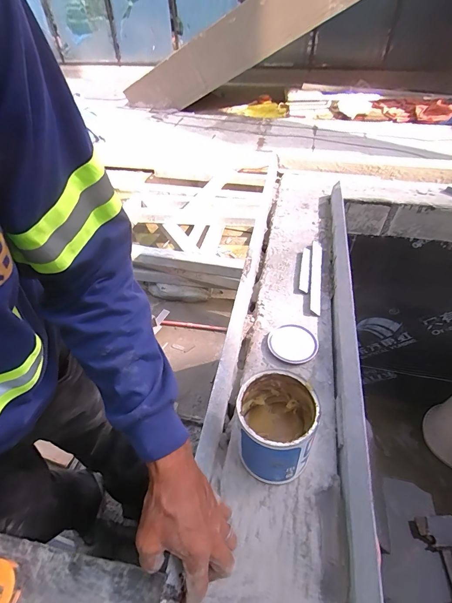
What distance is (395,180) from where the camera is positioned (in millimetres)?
1138

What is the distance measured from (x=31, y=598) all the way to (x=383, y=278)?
4.133 feet

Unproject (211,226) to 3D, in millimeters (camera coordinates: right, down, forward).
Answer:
(-113, -581, 2497)

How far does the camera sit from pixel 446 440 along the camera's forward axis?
56.34 inches

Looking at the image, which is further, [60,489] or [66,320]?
[60,489]

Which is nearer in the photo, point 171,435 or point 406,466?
point 171,435

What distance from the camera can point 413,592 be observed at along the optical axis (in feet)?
3.885

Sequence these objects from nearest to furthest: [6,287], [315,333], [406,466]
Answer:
[6,287] → [315,333] → [406,466]

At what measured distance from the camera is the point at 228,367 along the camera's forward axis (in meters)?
0.536

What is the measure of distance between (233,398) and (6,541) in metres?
0.352

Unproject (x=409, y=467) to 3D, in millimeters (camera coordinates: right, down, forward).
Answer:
(850, 767, 1492)

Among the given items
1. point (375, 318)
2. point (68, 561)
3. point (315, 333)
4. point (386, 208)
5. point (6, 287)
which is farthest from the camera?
point (375, 318)

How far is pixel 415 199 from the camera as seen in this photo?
104.4cm

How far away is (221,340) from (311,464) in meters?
1.587

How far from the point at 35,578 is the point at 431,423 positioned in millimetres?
1601

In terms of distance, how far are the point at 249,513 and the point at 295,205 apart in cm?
82.4

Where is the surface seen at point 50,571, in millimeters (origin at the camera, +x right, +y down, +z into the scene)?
(-208, 320, 383)

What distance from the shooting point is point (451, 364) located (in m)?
1.469

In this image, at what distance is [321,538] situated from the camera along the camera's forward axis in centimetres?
39.3

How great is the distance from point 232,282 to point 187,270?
30.1cm

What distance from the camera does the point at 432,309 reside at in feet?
4.191

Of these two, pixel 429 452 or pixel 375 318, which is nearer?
pixel 375 318

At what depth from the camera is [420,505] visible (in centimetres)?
140.1
